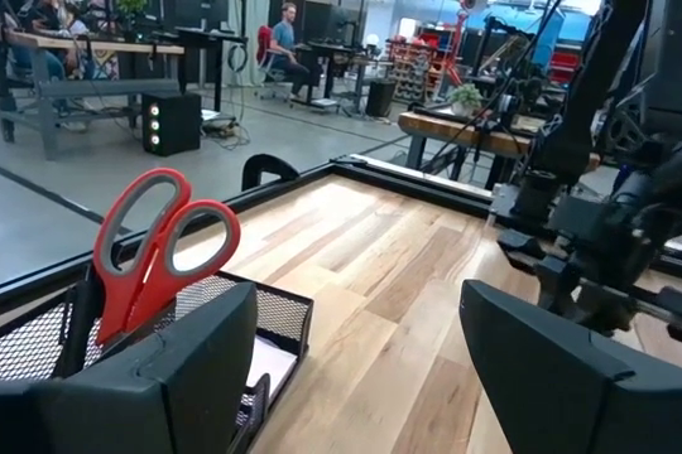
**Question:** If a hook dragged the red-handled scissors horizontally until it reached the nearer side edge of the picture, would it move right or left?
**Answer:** left

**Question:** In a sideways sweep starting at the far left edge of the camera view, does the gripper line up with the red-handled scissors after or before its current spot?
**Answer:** before

